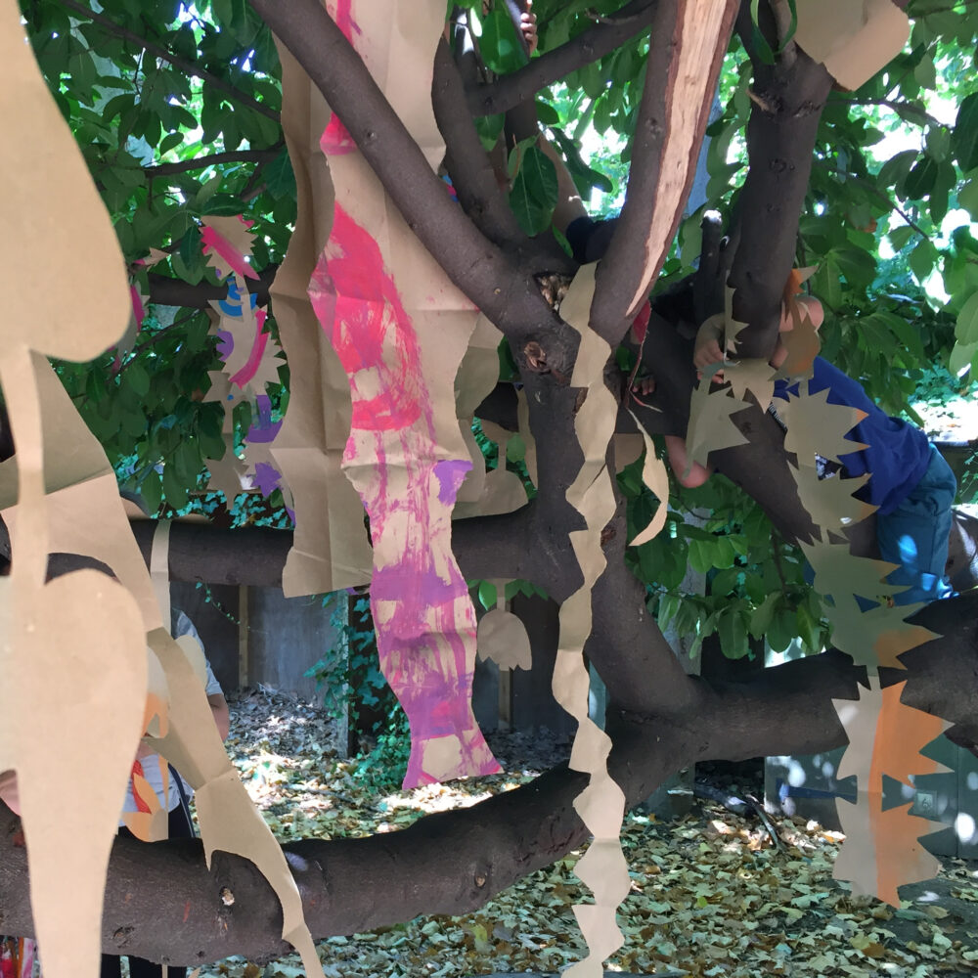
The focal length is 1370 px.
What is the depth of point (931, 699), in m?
2.509
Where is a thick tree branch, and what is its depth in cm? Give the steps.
Pixel: (470, 158)
Endpoints: (439, 43), (504, 246)
Size in pixels = √((504 - 439)² + (246 - 43)²) = 213 px
Real size ≈ 30.6 cm
Distance = focal length × real size / size in pixels = 1370 × 30.6 / 213 = 196.8 cm
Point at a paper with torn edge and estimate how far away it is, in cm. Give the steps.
Pixel: (313, 372)
Endpoints: (278, 43), (325, 591)
Size in pixels = √((325 - 278)² + (591 - 43)²) = 550 px
Real size ≈ 73.7 cm
Distance = focal length × real size / size in pixels = 1370 × 73.7 / 550 = 183.6 cm
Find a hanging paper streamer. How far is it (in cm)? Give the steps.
Pixel: (867, 646)
Endpoints: (809, 345), (899, 901)
Size in pixels = √((899 - 809)² + (901 - 345)²) = 563 px
Real size ≈ 92.0 cm
Distance = focal length × real size / size in pixels = 1370 × 92.0 / 563 = 223.9 cm
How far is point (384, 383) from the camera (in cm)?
169.6
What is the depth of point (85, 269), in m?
1.134
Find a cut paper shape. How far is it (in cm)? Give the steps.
Pixel: (408, 498)
Endpoints: (337, 204), (451, 776)
Size in pixels = √((451 - 337)² + (776 - 204)²) = 583 px
Real size ≈ 73.2 cm
Distance = focal length × real size / size in pixels = 1370 × 73.2 / 583 = 172.0 cm
